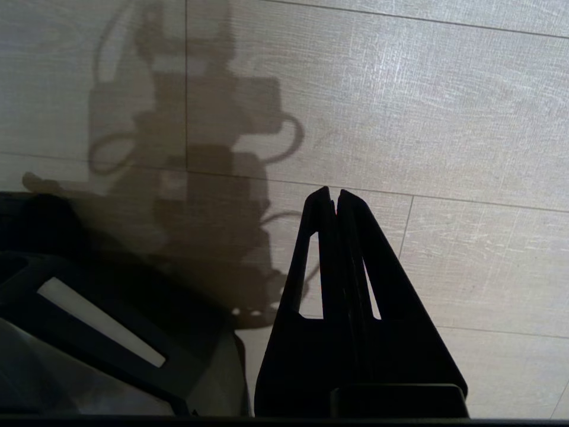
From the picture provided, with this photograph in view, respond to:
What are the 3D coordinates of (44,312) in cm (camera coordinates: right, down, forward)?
(-18.2, 7.5, 29.8)

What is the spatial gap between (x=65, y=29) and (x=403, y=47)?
0.365 m

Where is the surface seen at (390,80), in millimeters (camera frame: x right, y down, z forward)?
(119, -148, 420)

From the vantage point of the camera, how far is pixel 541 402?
1.953ft

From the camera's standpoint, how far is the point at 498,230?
0.482m

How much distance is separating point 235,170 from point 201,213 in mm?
75

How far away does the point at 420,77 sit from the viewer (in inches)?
16.39

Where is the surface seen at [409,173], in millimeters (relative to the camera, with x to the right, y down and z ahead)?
(153, -49, 459)

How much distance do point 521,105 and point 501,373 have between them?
0.409 meters

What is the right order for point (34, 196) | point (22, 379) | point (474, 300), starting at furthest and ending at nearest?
point (474, 300)
point (34, 196)
point (22, 379)

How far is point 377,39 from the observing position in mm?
405

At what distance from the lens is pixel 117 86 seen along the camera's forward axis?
444 millimetres

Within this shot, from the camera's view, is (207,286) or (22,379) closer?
(22,379)

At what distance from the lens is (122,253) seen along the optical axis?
530mm

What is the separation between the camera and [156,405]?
32.5 cm

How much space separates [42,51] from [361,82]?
13.94 inches

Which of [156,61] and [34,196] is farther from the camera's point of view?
[34,196]

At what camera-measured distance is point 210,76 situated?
43.3 centimetres

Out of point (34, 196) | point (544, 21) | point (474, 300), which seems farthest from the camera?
point (474, 300)

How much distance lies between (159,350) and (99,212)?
9.17 inches

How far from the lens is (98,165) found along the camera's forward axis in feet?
1.583

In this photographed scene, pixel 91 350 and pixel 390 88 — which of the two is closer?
pixel 91 350

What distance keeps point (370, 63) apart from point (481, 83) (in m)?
0.127
